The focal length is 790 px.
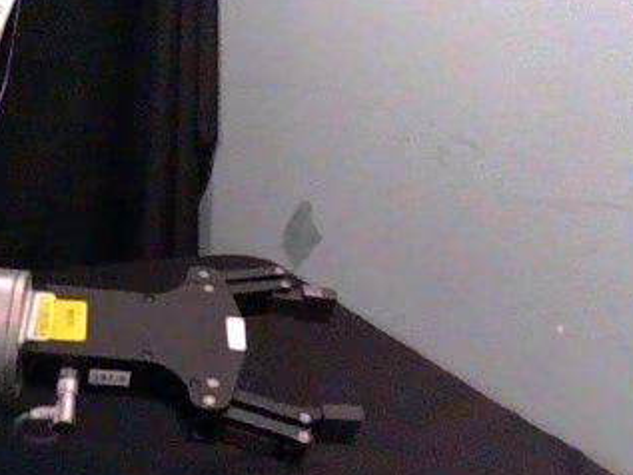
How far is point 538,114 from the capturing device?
0.567 m

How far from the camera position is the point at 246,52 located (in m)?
0.891

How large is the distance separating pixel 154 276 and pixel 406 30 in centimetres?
33.5

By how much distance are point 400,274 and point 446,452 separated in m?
0.207

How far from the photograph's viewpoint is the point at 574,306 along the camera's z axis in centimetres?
55.0

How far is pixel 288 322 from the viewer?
2.339 feet

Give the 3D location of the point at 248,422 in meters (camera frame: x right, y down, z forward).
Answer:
(-0.028, 0.077, 0.319)

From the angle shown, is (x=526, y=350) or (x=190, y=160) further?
(x=190, y=160)

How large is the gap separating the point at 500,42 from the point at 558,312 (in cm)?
19.7

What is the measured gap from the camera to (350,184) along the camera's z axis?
74.9 centimetres

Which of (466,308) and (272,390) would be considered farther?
(466,308)

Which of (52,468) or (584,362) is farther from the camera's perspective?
(584,362)

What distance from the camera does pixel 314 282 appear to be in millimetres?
813

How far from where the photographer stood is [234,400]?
323mm

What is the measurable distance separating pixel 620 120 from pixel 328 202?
0.323 metres

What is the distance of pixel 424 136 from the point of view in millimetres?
661

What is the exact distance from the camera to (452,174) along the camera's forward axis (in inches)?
25.13

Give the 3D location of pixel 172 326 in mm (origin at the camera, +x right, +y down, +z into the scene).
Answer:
(-65, 40, 347)

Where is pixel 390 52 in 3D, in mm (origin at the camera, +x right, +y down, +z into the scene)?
(61, -155, 690)

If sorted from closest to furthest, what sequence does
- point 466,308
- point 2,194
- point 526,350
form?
point 526,350 < point 466,308 < point 2,194

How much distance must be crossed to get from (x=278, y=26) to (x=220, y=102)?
0.152 metres

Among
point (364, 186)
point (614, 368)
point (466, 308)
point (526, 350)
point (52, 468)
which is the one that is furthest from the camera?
point (364, 186)

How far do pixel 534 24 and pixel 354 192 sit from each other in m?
0.238
